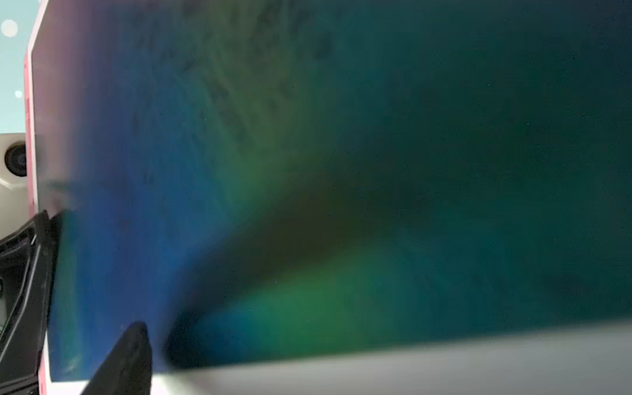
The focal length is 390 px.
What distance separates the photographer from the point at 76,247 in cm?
15.7

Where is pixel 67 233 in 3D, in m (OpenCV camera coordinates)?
(-0.114, 0.016, 0.166)

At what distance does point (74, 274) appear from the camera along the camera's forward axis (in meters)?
0.158

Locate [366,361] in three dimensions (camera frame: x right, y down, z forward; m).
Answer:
(0.007, 0.023, 0.070)

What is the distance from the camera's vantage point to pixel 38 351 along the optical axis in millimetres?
185

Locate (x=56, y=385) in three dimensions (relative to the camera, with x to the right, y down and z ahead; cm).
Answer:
(-12.1, 8.2, 17.7)

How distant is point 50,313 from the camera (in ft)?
0.599

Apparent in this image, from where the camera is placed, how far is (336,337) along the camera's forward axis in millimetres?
71

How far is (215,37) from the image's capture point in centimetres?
7.1

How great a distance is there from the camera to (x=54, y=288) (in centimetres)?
17.9

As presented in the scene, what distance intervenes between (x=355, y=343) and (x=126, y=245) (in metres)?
0.085

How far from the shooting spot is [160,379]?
0.361 feet

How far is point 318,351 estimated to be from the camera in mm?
74
